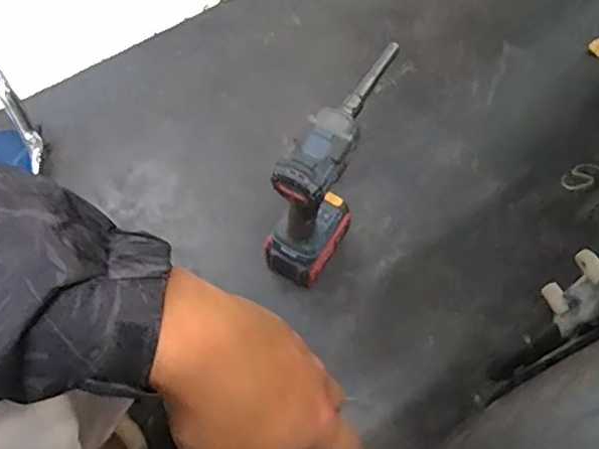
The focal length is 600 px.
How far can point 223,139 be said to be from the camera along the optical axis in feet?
3.15

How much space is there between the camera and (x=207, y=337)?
0.27m

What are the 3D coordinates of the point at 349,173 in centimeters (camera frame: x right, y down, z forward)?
(7.9, -8.0, 93.9)

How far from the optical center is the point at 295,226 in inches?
28.71

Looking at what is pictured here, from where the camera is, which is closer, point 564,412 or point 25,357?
point 25,357

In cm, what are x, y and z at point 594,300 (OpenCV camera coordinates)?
(25.6, 6.6, 51.0)

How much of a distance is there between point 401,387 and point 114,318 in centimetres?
61.9

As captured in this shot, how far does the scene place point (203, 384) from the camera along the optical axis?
0.874 feet

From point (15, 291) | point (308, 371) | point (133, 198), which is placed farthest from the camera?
point (133, 198)

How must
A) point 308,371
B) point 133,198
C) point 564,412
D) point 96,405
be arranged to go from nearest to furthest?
point 308,371, point 564,412, point 96,405, point 133,198

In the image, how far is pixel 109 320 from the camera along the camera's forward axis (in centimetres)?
25.0

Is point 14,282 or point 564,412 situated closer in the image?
point 14,282

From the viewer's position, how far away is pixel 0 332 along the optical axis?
0.23 metres

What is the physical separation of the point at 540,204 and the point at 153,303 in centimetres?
80.4

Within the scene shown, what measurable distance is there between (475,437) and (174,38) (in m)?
0.81

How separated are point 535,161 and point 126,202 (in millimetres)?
649

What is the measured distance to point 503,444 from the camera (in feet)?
1.41

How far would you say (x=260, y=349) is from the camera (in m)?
0.29

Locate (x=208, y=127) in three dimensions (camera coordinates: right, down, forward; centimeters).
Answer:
(-14.4, -15.5, 96.4)

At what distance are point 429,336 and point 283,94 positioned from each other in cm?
45.4

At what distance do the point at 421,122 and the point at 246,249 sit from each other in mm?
369

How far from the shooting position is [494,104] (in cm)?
102.3

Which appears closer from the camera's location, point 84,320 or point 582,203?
point 84,320
